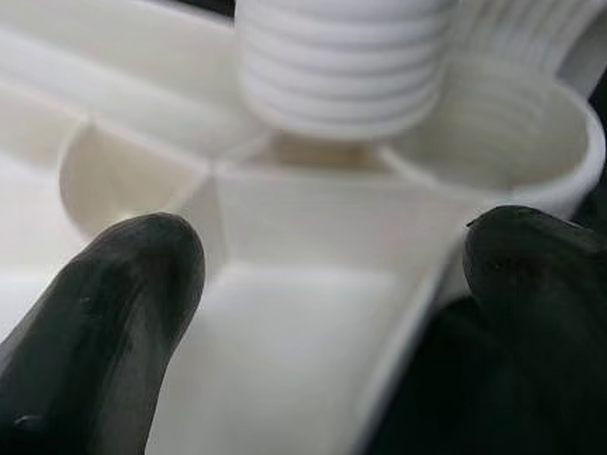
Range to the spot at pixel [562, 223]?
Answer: 3.2 in
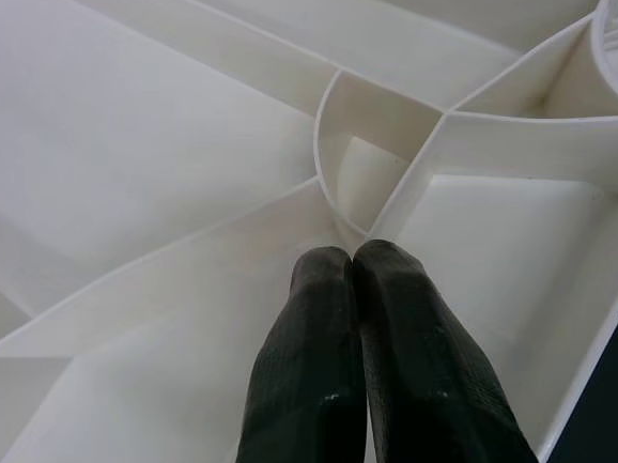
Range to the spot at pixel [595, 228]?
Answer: 4.6 in
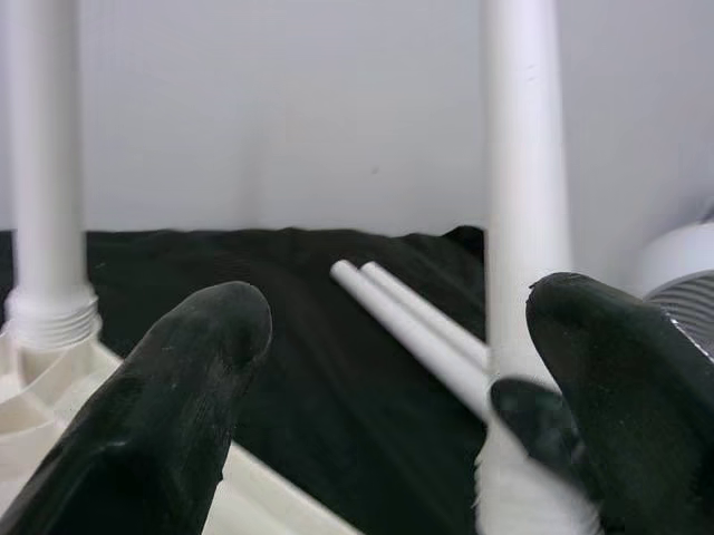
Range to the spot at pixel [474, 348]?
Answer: 18.8 in
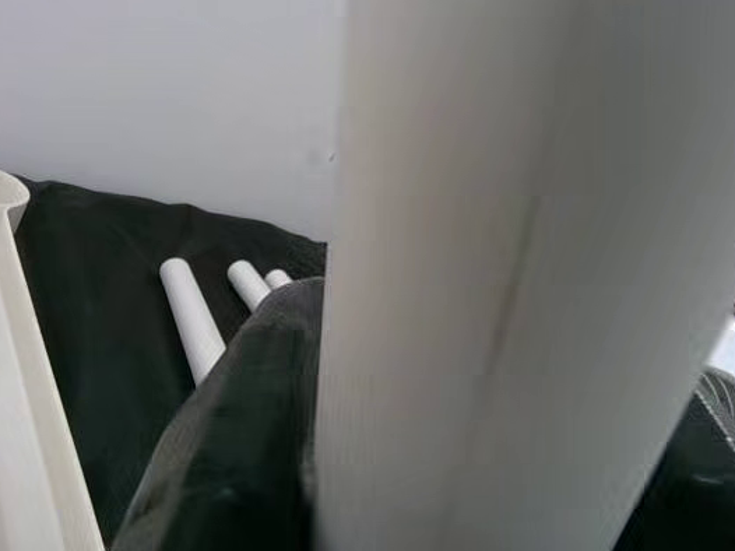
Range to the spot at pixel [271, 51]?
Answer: 22.0 in
